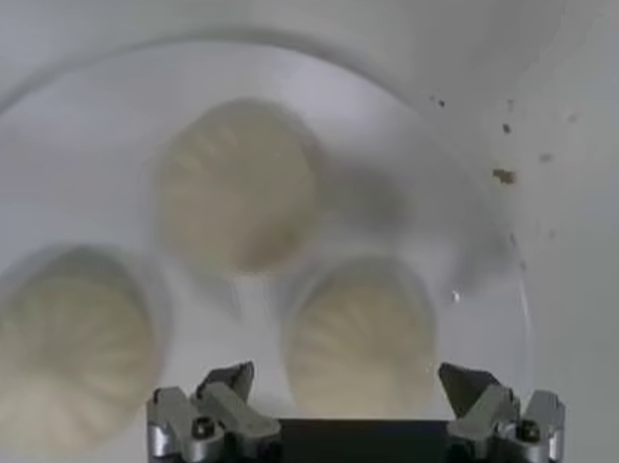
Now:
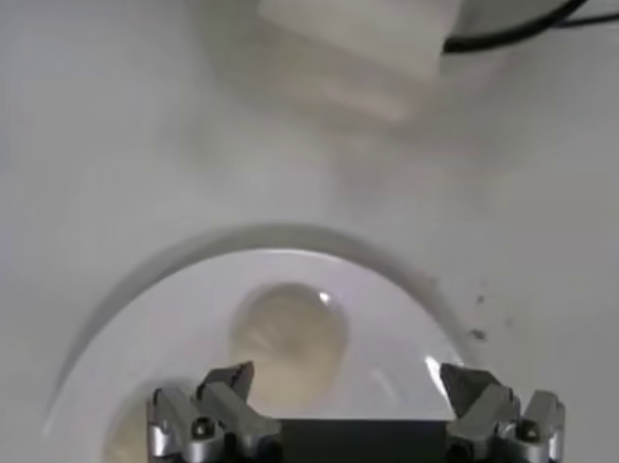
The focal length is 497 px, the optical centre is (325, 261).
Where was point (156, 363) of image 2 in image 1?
[50, 223]
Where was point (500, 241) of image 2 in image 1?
[527, 49]
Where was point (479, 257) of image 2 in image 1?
[500, 72]
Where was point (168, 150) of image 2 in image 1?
out of view
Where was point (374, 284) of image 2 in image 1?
[360, 102]
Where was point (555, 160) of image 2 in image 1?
out of view
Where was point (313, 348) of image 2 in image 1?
[279, 197]
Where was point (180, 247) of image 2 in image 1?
[75, 60]
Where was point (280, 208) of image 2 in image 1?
[219, 4]
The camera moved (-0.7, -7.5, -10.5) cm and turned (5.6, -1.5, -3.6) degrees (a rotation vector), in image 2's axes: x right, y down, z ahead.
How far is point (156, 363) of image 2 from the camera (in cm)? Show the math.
In image 1: (50, 223)
Lens distortion: small
Without the rotation = (50, 223) rotated by (-5.6, 1.5, 3.6) degrees = (69, 255)
Parallax in y = 255 − 363 = -108 px
Pixels from centre = 255 − 261 = -6 px
Depth = (focal length × move down − pixels from centre × move ahead) / parallax = (497 × (-7.5) − (-6) × (-10.5)) / (-108) = (-3727.5 − 63) / (-108) = -3790.5 / (-108) = 35.1 cm
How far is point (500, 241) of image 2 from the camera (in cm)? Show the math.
In image 1: (527, 49)
Lens distortion: small
Without the rotation = (527, 49) rotated by (-5.6, 1.5, 3.6) degrees = (546, 115)
Parallax in y = 115 − 241 = -126 px
Pixels from centre = 115 − 261 = -146 px
Depth = (focal length × move down − pixels from centre × move ahead) / parallax = (497 × (-7.5) − (-146) × (-10.5)) / (-126) = (-3727.5 − 1533) / (-126) = -5260.5 / (-126) = 41.8 cm
